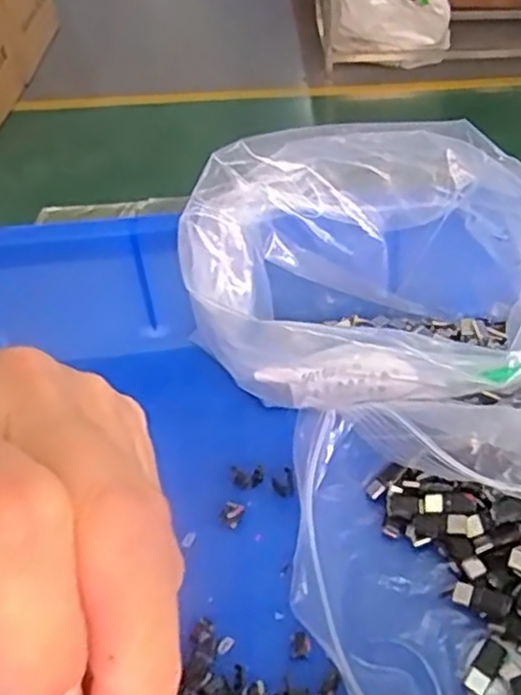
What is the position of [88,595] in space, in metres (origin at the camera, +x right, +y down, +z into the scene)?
(-0.027, 0.040, 0.135)

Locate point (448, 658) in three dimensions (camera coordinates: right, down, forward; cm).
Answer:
(6.9, 10.9, 26.7)

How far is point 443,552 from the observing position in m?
0.292

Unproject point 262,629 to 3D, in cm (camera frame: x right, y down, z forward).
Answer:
(0.4, 10.1, 28.5)

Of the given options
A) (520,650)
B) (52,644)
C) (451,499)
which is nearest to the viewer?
(52,644)

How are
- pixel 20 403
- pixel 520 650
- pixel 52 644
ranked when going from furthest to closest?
pixel 520 650 > pixel 20 403 > pixel 52 644

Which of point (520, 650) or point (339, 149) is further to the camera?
point (339, 149)

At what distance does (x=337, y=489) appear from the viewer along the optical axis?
1.027ft

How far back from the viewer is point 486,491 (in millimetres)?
289

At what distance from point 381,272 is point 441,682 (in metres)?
0.165

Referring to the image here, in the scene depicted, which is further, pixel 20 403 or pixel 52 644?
pixel 20 403

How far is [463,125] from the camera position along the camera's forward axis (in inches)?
11.44

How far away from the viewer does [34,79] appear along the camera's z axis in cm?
252.5

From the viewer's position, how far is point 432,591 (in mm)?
285

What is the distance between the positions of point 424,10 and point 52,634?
8.701 feet

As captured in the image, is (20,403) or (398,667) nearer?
(20,403)

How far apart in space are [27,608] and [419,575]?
197 millimetres

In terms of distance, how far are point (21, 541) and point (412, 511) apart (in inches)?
8.01

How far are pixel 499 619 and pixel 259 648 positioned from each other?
3.41 inches

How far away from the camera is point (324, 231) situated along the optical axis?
31.7 cm

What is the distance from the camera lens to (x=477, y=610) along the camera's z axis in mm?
273

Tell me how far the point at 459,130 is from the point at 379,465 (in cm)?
14.6

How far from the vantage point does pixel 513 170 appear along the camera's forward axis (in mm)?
287
